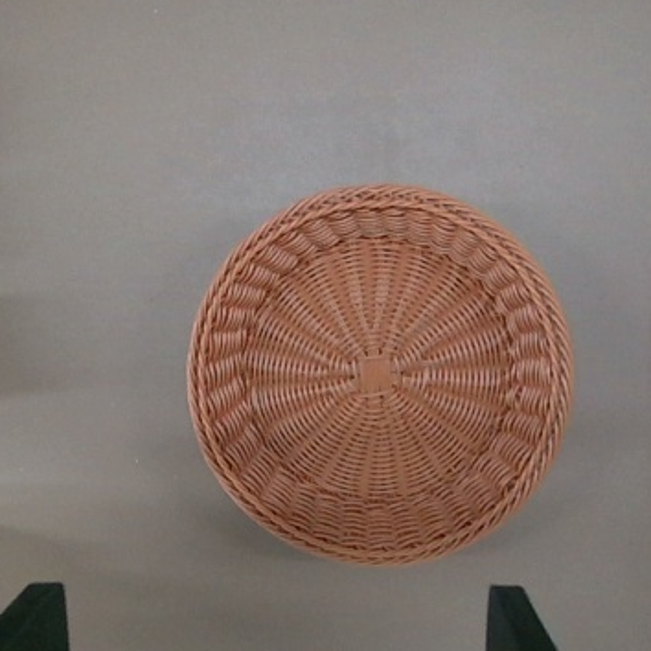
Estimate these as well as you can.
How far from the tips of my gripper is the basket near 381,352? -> 429 mm.
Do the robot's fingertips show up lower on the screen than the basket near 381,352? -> Yes.
